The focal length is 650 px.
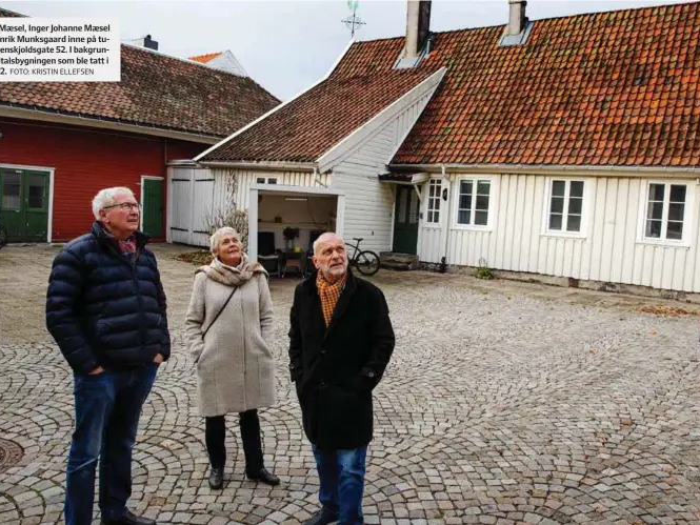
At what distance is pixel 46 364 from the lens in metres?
7.39

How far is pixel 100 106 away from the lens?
20.3 metres

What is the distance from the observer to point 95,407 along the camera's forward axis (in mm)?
3642

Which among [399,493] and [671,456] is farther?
[671,456]

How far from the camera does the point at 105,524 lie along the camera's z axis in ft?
12.9

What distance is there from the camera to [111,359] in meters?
3.68

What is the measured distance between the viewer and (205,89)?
2592 centimetres

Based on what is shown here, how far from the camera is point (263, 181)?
18429mm

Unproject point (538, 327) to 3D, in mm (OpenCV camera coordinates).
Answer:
(3168, 1098, 10978)

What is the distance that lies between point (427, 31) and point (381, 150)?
6.76 m

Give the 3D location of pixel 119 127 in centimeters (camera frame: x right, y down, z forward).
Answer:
(-731, -427, 2047)

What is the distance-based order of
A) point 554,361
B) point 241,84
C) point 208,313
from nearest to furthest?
point 208,313
point 554,361
point 241,84

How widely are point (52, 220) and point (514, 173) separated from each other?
44.8 ft

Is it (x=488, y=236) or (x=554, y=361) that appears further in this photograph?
(x=488, y=236)

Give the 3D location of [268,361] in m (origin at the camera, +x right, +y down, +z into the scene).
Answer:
(-0.57, 0.69, 4.53)

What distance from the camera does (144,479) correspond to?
4.57 metres

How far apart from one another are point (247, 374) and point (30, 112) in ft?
55.9

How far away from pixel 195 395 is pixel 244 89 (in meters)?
23.7

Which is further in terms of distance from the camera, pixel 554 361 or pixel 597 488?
pixel 554 361

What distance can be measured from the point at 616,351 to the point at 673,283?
6.63 meters

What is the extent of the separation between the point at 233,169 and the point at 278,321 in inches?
367

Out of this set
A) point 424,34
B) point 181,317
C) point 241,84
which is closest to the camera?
point 181,317

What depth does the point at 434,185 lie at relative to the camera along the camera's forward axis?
18559 mm
